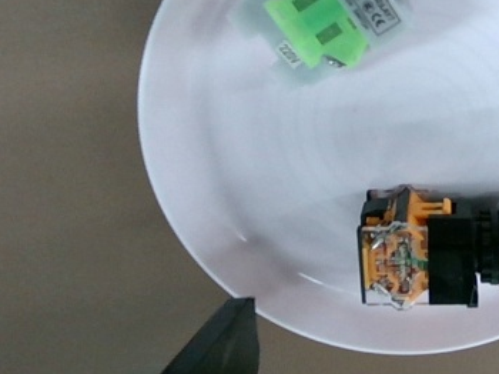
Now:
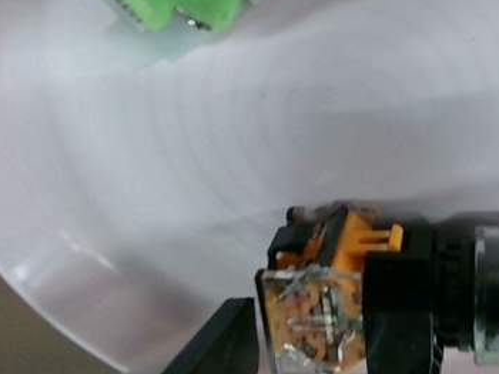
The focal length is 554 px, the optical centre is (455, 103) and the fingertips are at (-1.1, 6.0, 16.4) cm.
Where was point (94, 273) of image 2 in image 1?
[229, 237]
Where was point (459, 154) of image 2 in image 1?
[487, 149]
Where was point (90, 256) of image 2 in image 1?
[226, 225]
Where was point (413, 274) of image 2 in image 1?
[461, 228]
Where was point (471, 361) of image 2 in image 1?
out of view
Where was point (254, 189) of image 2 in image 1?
[343, 176]
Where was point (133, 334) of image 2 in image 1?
[251, 278]
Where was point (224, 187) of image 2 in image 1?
[322, 176]
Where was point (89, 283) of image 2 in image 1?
[225, 243]
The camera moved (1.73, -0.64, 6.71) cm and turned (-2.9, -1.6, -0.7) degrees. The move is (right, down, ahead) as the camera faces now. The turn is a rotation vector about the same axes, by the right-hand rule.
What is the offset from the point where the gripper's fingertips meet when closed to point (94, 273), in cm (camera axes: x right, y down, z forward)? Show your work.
In image 1: (229, 237)
Lens distortion: small
Corrected for the turn = (229, 237) rotated by (2.9, 1.6, 0.7) degrees = (248, 204)
Parallax in x = 248 − 94 = 154 px
Pixels from centre = 248 − 455 = -207 px
Depth = (focal length × move right − pixels from centre × move ahead) / parallax = (554 × 1.73 − (-207) × 6.71) / 154 = (958.42 − (-1388.97)) / 154 = 2347.39 / 154 = 15.2 cm
Right of the camera ≈ -10.0 cm
Down from the camera ≈ 4.8 cm
Offset = (right, down, depth) − fingertips = (-10.0, 4.8, 15.2) − (-1.1, 6.0, 16.4) = (-8.9, -1.2, -1.2) cm
Between the fingers? no
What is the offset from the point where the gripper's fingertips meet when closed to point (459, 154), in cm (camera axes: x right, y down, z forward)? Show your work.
In image 1: (487, 149)
Lens distortion: small
Corrected for the turn = (487, 149) rotated by (2.9, 1.6, 0.7) degrees = (502, 121)
Parallax in x = 502 − 459 = 43 px
Pixels from centre = 502 − 455 = 47 px
Depth = (focal length × move right − pixels from centre × move ahead) / parallax = (554 × 1.73 − 47 × 6.71) / 43 = (958.42 − 315.37) / 43 = 643.05 / 43 = 15.0 cm
Right of the camera = (x − centre x) × depth / focal length = (459 − 455) × 15.0 / 554 = 0.1 cm
Down from the camera = (y − centre y) × depth / focal length = (154 − 103) × 15.0 / 554 = 1.4 cm
Offset = (right, down, depth) − fingertips = (0.1, 1.4, 15.0) − (-1.1, 6.0, 16.4) = (1.2, -4.6, -1.4) cm
Between the fingers? no
